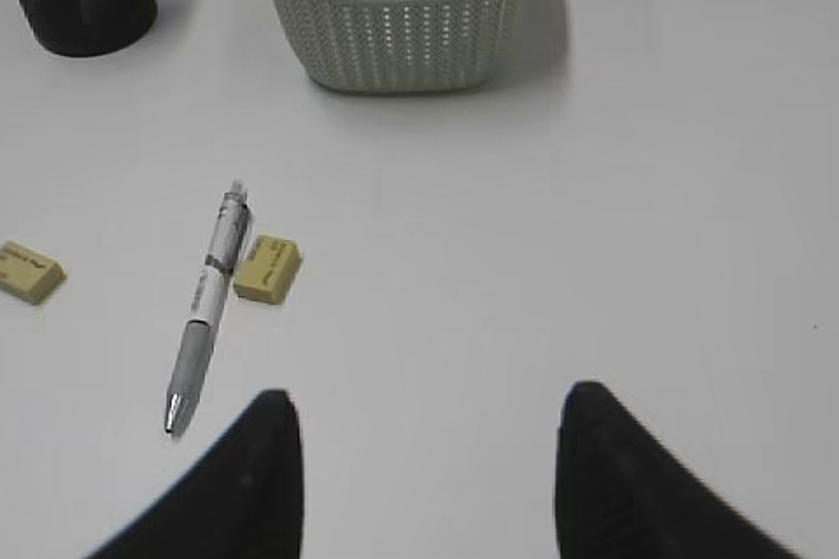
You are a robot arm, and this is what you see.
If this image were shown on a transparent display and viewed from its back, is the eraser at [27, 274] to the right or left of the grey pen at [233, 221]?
Right.
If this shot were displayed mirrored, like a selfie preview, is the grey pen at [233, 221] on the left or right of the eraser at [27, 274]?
Left.
